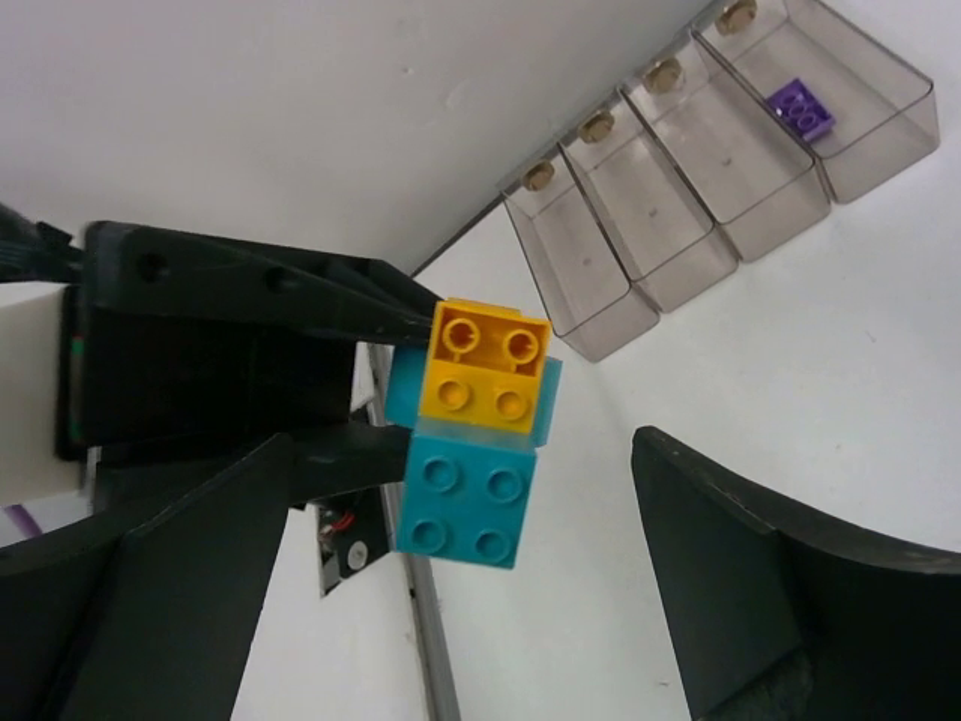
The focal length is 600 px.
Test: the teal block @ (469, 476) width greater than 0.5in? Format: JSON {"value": true}
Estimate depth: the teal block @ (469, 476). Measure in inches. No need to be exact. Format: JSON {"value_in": 6}
